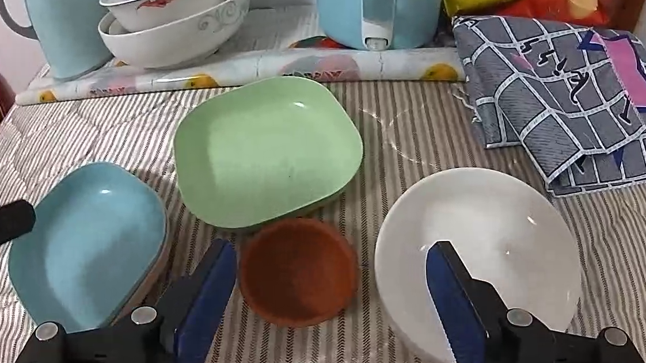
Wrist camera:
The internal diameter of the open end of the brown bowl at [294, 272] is 0.062 metres.
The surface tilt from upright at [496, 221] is 43°.
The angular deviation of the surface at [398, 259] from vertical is 39°.
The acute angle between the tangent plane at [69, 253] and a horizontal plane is 3°.
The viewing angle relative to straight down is 36°.
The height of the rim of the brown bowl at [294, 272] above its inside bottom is 0.019 metres.
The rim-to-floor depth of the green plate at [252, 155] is 0.026 metres.
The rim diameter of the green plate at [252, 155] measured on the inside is 0.143 metres.
